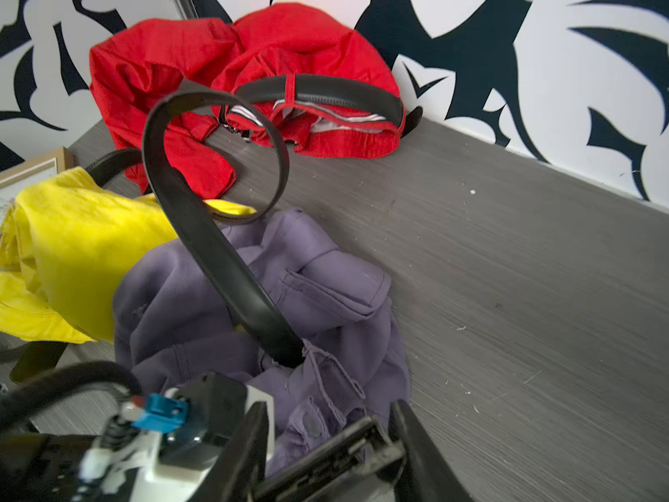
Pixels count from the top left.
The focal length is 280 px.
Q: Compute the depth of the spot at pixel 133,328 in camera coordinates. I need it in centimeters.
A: Maybe 30.5 centimeters.
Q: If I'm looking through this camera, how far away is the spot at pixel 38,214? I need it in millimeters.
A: Maybe 296 millimeters.
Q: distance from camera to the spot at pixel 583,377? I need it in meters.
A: Estimated at 0.334 meters.
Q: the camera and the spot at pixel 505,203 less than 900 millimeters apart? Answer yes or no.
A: Yes.
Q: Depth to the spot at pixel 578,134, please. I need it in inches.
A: Looks like 17.3 inches.
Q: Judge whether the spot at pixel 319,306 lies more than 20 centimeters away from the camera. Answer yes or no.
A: Yes.
